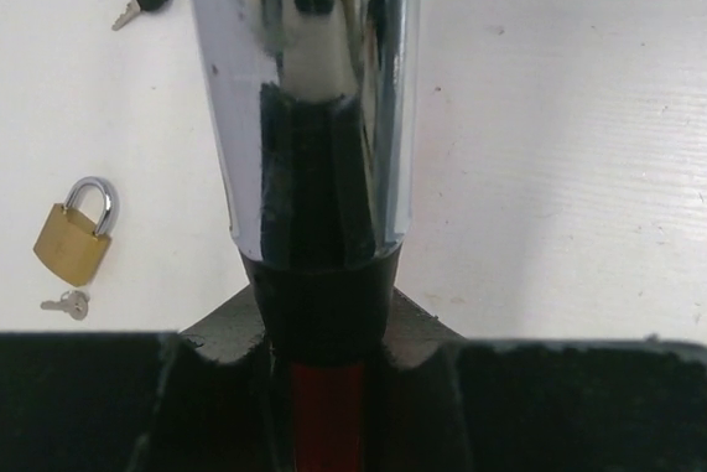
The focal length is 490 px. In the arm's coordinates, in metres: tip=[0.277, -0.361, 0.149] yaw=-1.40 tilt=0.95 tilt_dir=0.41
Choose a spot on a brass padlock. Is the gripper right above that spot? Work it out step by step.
Brass padlock: at (71, 245)
Where the gripper would land: (403, 235)
Gap right in the picture: about -0.224 m
Gap up in the picture: about -0.012 m
Picture right, in the arm's axes = (cos(yaw), sin(yaw)) = (cos(-1.40), sin(-1.40)) = (0.170, -0.985)
Picture up, in the arm's axes = (-sin(yaw), cos(yaw)) = (0.985, 0.170)
Move = gap right * picture right + gap up * picture up = -0.224 * (0.170, -0.985) + (-0.012) * (0.985, 0.170) = (-0.050, 0.219) m
Target = tip + move = (0.277, -0.361) + (-0.050, 0.219) = (0.227, -0.142) m
Distance to move = sqrt((-0.050)^2 + 0.219^2) = 0.225 m
Lined up (within 0.02 m)? 0.225 >= 0.02, so no
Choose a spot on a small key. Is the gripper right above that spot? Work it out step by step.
Small key: at (73, 301)
Where the gripper would land: (403, 235)
Gap right in the picture: about -0.238 m
Gap up in the picture: about -0.053 m
Picture right, in the arm's axes = (cos(yaw), sin(yaw)) = (cos(-1.40), sin(-1.40)) = (0.170, -0.985)
Picture up, in the arm's axes = (-sin(yaw), cos(yaw)) = (0.985, 0.170)
Move = gap right * picture right + gap up * picture up = -0.238 * (0.170, -0.985) + (-0.053) * (0.985, 0.170) = (-0.093, 0.225) m
Target = tip + move = (0.277, -0.361) + (-0.093, 0.225) = (0.184, -0.136) m
Distance to move = sqrt((-0.093)^2 + 0.225^2) = 0.243 m
Lined up (within 0.02 m)? 0.243 >= 0.02, so no
